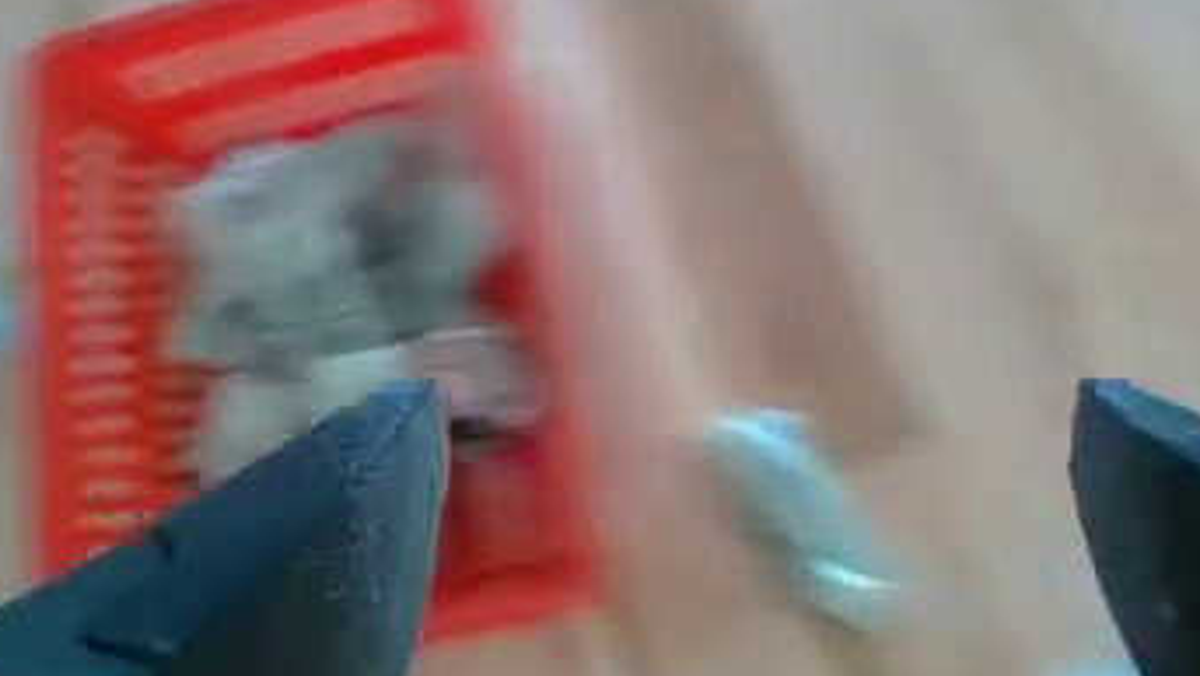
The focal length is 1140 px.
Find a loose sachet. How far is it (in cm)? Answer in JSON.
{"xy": [795, 513], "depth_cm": 25.9}
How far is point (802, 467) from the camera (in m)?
0.260
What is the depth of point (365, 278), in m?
0.277
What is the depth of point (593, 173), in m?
0.300
